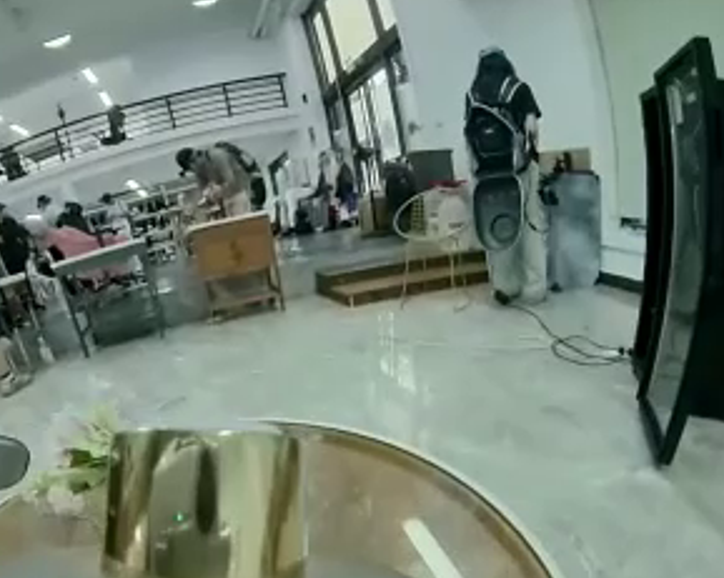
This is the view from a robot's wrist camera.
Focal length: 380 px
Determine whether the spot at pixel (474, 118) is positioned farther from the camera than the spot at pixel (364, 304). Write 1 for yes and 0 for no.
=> 0
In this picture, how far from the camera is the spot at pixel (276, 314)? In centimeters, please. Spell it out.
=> Two hundred sixty-three centimetres
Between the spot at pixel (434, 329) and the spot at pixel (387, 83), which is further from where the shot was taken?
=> The spot at pixel (387, 83)
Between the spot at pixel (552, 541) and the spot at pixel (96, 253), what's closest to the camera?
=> The spot at pixel (552, 541)
